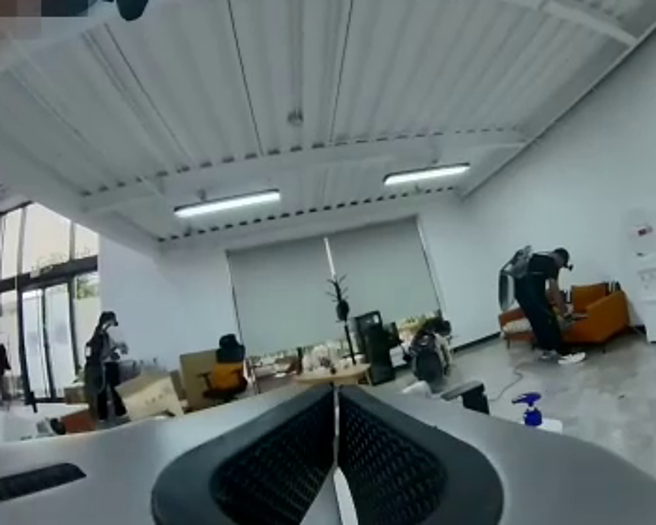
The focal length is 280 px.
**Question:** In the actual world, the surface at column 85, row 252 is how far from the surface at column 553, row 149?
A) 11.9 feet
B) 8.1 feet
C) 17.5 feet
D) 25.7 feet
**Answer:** D) 25.7 feet

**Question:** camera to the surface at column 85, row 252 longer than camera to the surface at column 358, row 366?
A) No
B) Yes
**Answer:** B) Yes

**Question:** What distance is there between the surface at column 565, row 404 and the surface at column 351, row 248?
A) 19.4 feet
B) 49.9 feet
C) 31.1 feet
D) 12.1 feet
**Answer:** D) 12.1 feet

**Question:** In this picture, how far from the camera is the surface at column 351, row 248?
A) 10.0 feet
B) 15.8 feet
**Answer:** B) 15.8 feet

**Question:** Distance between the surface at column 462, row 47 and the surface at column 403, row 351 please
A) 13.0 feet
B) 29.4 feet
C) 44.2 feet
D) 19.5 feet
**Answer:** A) 13.0 feet

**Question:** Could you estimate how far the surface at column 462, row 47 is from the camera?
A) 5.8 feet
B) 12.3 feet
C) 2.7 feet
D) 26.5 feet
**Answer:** A) 5.8 feet

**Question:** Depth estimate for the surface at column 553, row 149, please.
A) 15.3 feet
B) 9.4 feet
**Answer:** B) 9.4 feet

